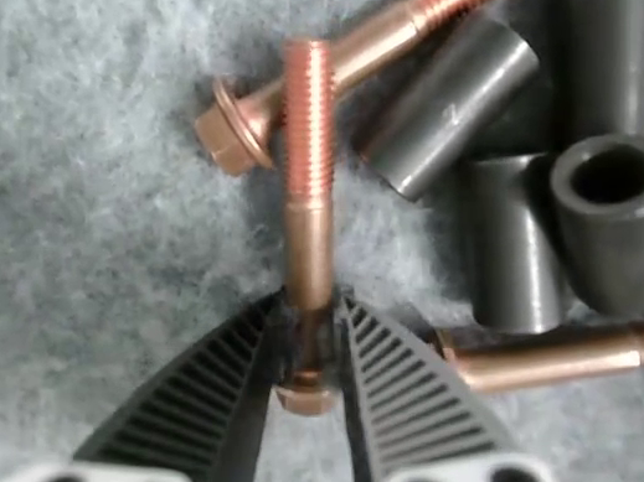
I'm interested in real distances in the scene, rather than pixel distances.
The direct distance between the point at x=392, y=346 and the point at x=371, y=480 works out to 0.032 m.
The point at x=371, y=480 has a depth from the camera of 0.077 m.
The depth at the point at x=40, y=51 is 0.117 m.
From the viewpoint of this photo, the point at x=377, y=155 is 0.103 m away.
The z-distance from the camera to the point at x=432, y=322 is 0.124 m.
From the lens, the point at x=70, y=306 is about 0.129 m away.
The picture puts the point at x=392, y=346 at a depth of 0.106 m.
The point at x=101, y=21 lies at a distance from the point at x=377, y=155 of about 0.065 m.
